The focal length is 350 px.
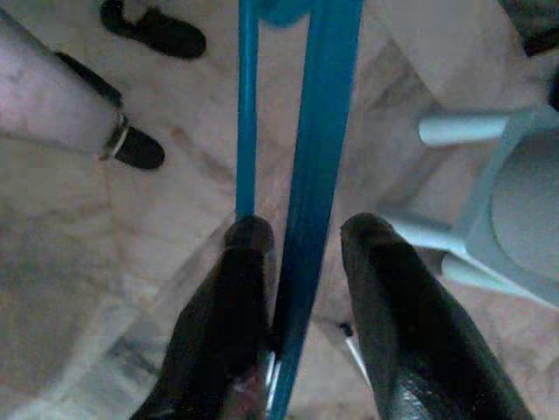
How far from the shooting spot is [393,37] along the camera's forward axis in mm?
792

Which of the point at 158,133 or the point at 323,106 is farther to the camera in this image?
the point at 158,133

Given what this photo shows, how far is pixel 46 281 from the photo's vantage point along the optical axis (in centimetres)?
68.3

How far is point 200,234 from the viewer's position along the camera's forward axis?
0.73m

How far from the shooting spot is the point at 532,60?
88.4 cm

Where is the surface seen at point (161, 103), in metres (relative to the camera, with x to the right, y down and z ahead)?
(-0.231, -0.199, 0.682)

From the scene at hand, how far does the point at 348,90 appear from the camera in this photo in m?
0.08

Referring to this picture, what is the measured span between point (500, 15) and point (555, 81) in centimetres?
22.7

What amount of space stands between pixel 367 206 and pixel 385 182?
2.81 inches

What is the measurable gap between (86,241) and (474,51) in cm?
97.7

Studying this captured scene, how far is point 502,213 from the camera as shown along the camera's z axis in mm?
537

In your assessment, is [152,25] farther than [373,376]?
Yes

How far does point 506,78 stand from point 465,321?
1027 mm

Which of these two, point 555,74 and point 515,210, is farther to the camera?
point 555,74

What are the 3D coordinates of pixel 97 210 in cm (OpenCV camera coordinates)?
(-35.6, 0.8, 68.4)

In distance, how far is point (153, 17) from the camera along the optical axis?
63.9cm

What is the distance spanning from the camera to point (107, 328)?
0.72m

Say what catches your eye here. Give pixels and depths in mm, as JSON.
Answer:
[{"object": "bar", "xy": [318, 132], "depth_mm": 79}]
